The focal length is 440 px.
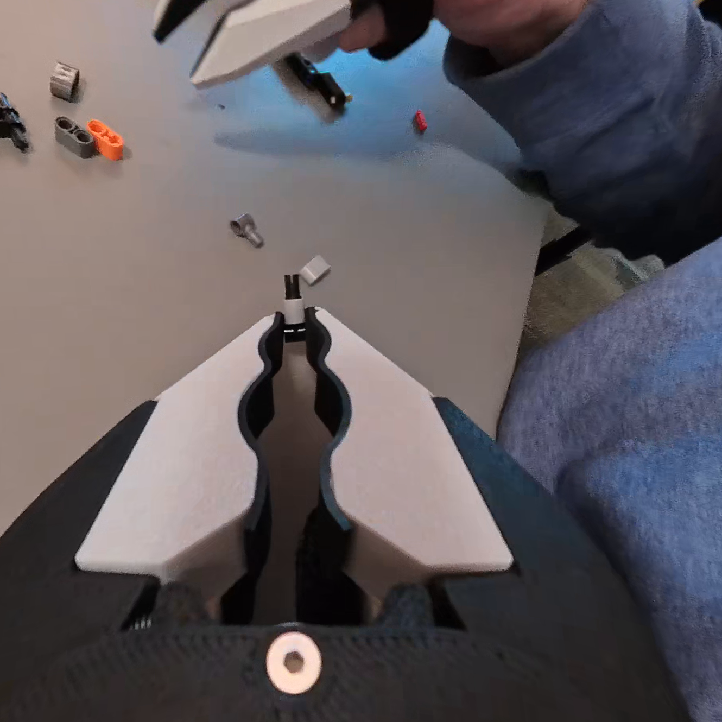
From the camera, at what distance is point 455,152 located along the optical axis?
31.7cm

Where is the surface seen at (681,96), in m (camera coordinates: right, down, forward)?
(0.171, -0.145, 0.269)

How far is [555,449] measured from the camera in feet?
0.681

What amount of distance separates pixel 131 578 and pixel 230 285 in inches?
5.50

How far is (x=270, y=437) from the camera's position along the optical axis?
16.5 cm

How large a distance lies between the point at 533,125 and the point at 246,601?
0.961 ft

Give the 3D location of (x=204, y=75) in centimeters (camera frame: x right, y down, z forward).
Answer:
(-6.2, -11.0, 16.1)

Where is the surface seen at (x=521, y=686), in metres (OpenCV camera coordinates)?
(0.017, 0.035, 0.051)

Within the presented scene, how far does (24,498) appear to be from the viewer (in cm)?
11.5

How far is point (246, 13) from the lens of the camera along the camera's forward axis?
0.150m

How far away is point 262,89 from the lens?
23.6 cm

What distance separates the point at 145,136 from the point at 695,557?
0.255 meters

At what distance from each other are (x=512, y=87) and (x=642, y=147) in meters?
0.089

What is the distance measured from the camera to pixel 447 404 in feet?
0.318

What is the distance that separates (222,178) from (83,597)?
0.189m

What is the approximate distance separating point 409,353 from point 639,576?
4.64 inches

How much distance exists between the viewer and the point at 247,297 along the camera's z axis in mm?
182

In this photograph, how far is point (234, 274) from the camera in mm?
183
